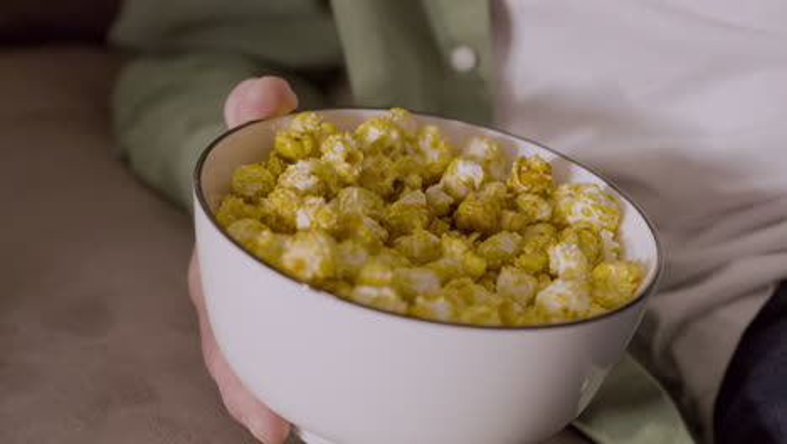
### Of the surface at x=96, y=234 and the surface at x=468, y=295, which has the smaller depth? Answer in JSON.
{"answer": "surface at x=468, y=295"}

### Of the surface at x=648, y=10 and the surface at x=530, y=217, which has the smaller depth? Answer in JSON.
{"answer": "surface at x=530, y=217"}

### Q: distance between the yellow popcorn kernel at x=586, y=207 and the surface at x=648, y=10? Answer in millimeters. Answer in JSON.
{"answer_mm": 147}

